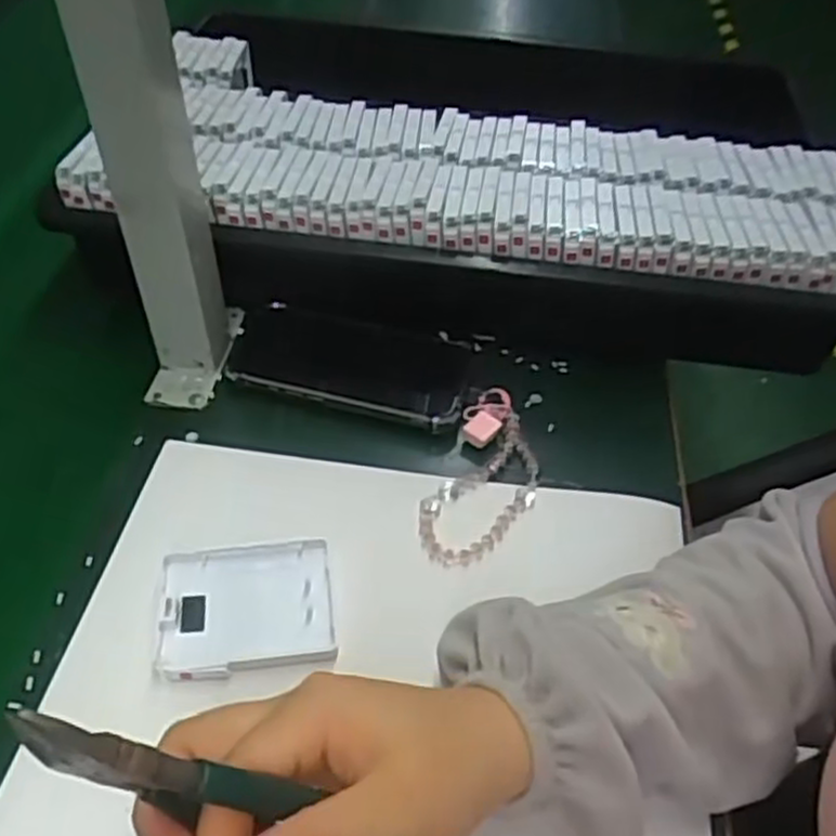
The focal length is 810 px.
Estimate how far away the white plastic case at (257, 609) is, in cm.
41.7
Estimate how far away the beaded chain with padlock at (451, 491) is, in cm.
47.7
